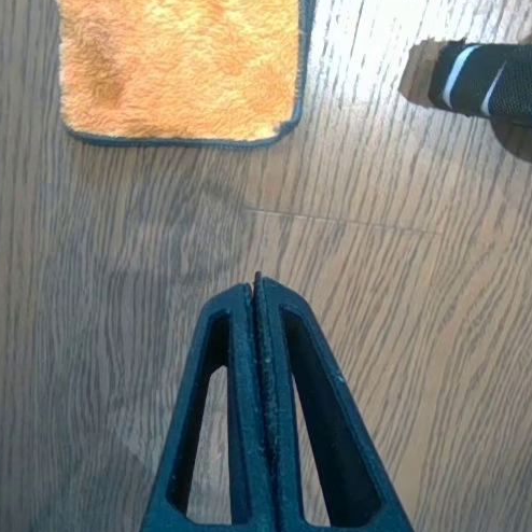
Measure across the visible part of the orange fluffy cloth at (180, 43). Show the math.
Actual size ≈ 13.8 cm
Edge pixels: (60, 43), (304, 43)
Size in pixels = 304 - 60 = 244 px
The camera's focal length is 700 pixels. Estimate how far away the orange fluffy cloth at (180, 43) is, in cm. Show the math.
Depth = focal length · actual size / size in pixels = 700 · 13.8 / 244 = 39.6 cm
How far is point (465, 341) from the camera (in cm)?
45.8
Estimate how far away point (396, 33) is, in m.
0.392
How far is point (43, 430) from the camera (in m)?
0.495
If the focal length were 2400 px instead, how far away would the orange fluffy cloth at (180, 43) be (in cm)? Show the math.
Depth = focal length · actual size / size in pixels = 2400 · 13.8 / 244 = 135.7 cm
